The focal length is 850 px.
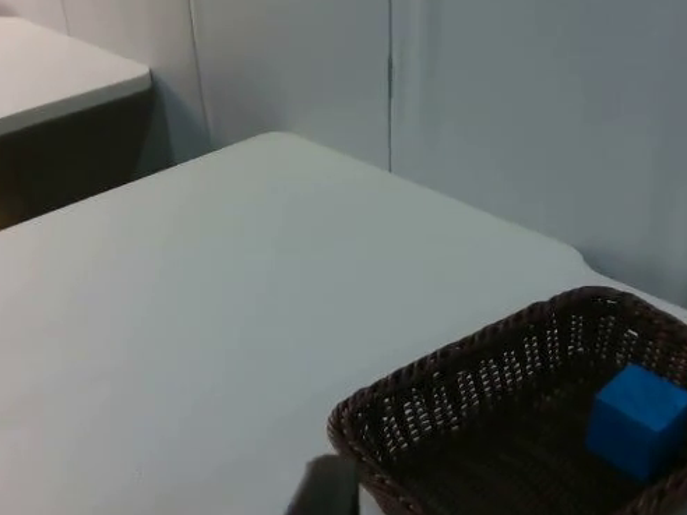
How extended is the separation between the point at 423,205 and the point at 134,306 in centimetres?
35.4

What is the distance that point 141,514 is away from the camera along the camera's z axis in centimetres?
59.4

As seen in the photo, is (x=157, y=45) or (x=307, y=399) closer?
(x=307, y=399)

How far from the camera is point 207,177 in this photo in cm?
105.5

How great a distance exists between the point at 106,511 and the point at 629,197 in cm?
55.1

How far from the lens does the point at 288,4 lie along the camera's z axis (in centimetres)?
106.3

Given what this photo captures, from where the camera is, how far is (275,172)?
1067mm

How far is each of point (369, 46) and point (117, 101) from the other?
60.3 cm

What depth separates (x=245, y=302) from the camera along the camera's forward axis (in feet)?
2.69

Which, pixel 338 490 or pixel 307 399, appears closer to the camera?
pixel 338 490

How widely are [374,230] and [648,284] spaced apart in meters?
0.29

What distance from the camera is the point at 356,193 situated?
101.5 centimetres

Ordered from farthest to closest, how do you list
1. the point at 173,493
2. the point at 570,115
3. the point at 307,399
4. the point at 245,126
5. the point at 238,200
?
the point at 245,126 > the point at 238,200 > the point at 570,115 > the point at 307,399 > the point at 173,493

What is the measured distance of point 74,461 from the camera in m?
0.64

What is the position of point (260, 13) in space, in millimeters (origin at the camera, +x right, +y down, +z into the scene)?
(-106, -314, 1110)

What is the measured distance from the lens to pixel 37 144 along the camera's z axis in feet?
5.50

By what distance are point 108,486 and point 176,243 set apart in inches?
13.87

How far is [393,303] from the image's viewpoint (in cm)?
81.4

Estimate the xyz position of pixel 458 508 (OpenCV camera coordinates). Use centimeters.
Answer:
(7.8, 17.1, 57.5)

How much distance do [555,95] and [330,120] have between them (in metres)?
0.34

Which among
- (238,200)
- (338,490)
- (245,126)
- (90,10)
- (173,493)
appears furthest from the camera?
(90,10)

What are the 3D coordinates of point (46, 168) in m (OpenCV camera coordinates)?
(-0.579, -0.174, 1.687)

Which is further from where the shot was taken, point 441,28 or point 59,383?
point 441,28
